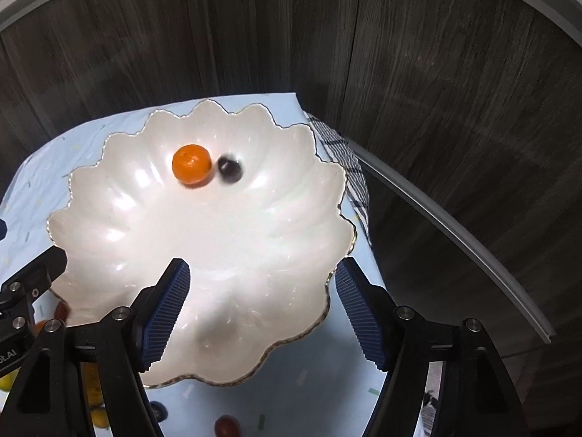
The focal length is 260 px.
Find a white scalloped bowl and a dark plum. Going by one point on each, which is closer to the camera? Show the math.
White scalloped bowl: pixel (196, 261), depth ≈ 23.2 cm
Dark plum: pixel (229, 169), depth ≈ 28.2 cm
Depths: 23.2 < 28.2
Answer: white scalloped bowl
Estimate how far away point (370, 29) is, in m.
0.252
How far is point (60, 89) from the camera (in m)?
0.368
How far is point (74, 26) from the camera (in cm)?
30.8
